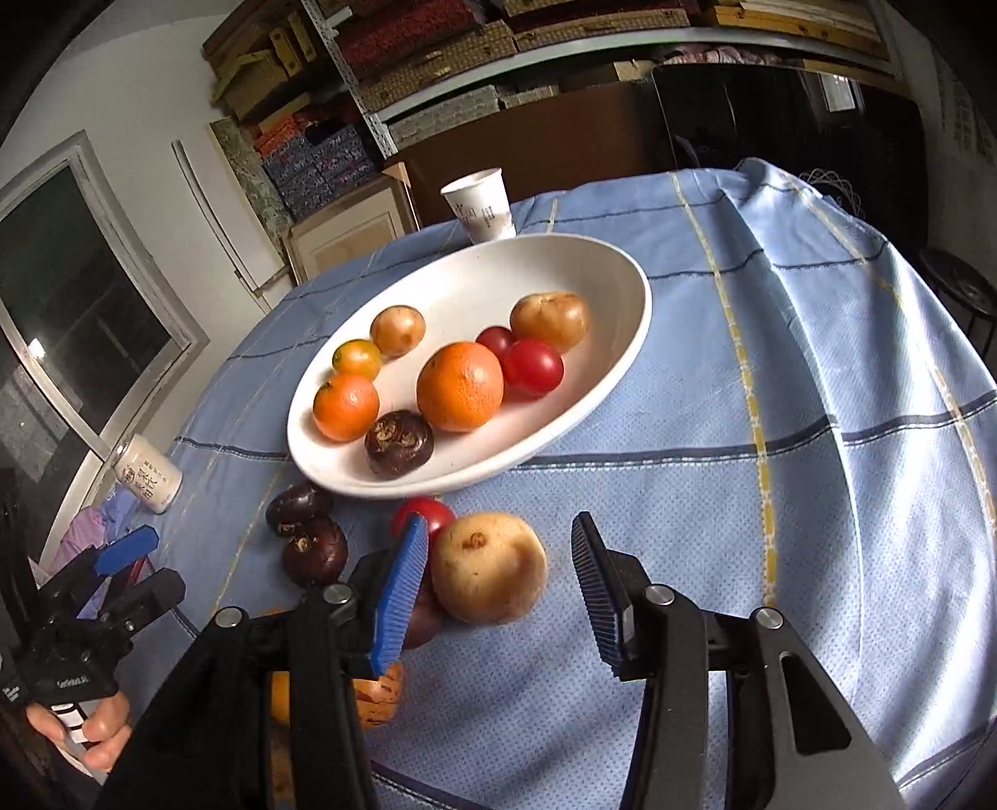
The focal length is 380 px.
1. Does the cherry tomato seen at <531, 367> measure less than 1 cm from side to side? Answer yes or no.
no
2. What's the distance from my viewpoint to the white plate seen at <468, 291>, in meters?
0.319 m
